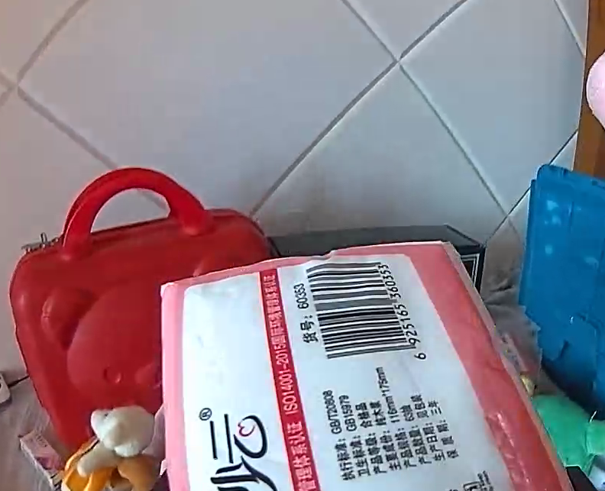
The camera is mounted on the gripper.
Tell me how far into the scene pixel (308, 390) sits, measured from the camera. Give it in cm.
About 9.8 cm.

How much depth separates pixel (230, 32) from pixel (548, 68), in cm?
21.1 cm farther.

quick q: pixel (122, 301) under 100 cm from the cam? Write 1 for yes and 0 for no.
1

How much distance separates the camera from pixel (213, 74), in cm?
Depth: 64.2 cm.

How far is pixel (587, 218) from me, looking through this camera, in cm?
I'd say 43.6 cm.

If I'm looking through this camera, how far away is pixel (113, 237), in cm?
I'd say 46.2 cm.

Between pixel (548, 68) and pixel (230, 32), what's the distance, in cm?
Around 64.2 cm.

